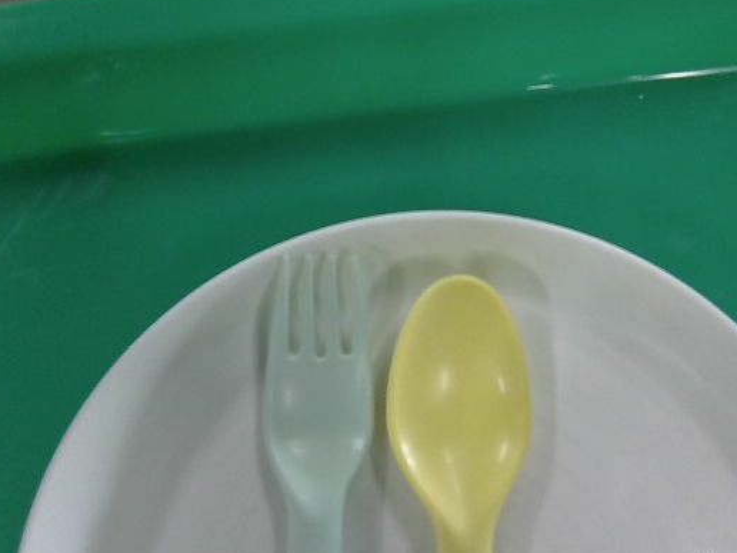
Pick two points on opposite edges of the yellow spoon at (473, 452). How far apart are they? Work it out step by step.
Real size ~ 3.1 cm
Opposite edges: (392, 452), (527, 452)
Size in pixels = 527 - 392 = 135 px
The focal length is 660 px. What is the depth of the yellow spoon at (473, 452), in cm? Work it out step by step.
Distance from the camera = focal length * real size / size in pixels = 660 * 3.1 / 135 = 15.2 cm
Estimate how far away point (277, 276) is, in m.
0.15
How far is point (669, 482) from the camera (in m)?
0.15
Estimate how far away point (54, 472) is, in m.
0.15
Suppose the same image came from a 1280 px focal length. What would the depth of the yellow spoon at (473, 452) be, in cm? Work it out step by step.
Distance from the camera = focal length * real size / size in pixels = 1280 * 3.1 / 135 = 29.4 cm
